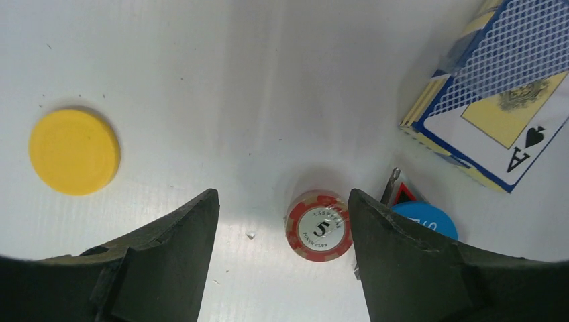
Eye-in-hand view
- sensor-to-point (272, 78) distance: 6 inches.
- sensor-to-point (253, 36) distance: 6 inches.
- sensor-to-point (178, 103) distance: 6 inches.
- sensor-to-point (240, 164) distance: 7 inches.
- sensor-to-point (323, 306) distance: 7 inches.
- sensor-to-point (74, 238) distance: 7 inches.
- point (165, 95) camera distance: 6 inches.
